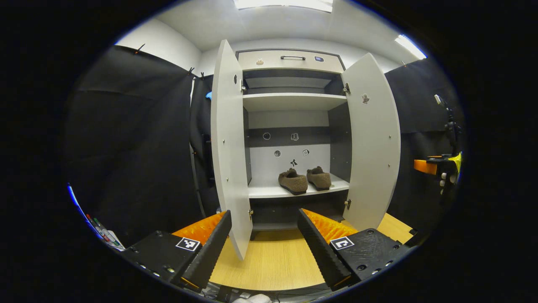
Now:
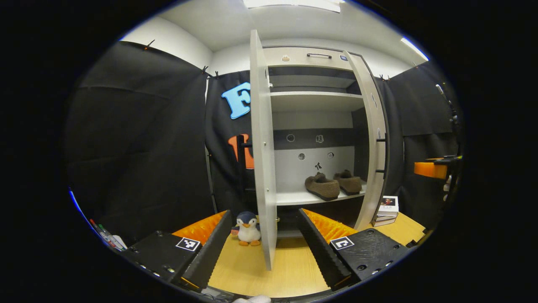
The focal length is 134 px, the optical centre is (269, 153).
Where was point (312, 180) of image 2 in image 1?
[283, 175]
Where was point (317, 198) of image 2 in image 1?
[287, 192]
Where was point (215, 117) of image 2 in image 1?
[199, 117]
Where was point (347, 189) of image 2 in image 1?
[316, 184]
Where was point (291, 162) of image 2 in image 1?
[266, 159]
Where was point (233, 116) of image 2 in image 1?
hidden
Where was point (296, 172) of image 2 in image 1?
[271, 168]
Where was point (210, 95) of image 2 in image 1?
[195, 95]
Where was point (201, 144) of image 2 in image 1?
[186, 143]
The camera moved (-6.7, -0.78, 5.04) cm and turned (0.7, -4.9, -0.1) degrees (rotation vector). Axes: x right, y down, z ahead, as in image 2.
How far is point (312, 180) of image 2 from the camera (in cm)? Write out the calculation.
Match in image 1: (283, 175)
Lens distortion: too large to triangulate
Depth by eye ≈ 56.6 cm
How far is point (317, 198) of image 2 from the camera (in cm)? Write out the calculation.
Match in image 1: (287, 192)
Lens distortion: too large to triangulate
Depth by eye ≈ 48.5 cm
